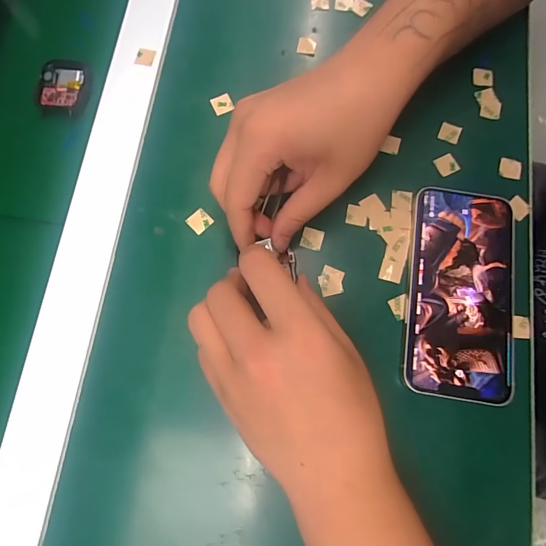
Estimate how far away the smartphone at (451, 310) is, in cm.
25.6
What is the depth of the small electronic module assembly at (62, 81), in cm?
29.2
